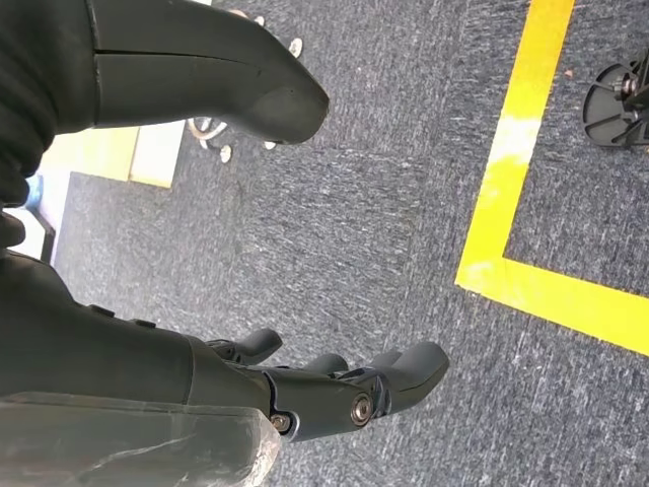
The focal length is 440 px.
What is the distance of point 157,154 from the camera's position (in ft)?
3.876

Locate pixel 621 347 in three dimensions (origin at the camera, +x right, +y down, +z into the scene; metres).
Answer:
(0.308, 0.108, 0.447)

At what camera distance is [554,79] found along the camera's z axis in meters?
0.514

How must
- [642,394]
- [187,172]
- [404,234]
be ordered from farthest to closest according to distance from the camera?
1. [187,172]
2. [404,234]
3. [642,394]

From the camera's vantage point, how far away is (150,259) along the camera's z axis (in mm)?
1243

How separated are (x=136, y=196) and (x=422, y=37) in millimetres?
1017

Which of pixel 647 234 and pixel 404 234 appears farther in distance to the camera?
pixel 404 234

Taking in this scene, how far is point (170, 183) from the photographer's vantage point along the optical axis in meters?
1.191

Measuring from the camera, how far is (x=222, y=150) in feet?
3.345

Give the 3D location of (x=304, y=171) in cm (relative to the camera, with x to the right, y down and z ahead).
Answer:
(-3.6, -13.3, 81.3)

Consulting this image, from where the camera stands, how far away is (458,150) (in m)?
0.595

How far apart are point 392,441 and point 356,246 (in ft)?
0.982

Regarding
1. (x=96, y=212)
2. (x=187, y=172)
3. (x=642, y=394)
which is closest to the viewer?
(x=642, y=394)

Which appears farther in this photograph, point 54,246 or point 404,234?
point 54,246

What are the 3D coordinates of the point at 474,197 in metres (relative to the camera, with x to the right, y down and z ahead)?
(0.197, -0.061, 0.574)

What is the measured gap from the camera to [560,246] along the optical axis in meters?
0.496

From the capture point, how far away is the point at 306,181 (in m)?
0.805

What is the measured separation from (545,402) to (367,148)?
439 millimetres

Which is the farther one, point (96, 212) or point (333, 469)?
point (96, 212)

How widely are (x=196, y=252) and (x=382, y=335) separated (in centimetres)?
58.7

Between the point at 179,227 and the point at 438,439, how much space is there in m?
0.825

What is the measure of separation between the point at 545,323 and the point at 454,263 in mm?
134

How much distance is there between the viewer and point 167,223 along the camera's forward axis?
118.6cm
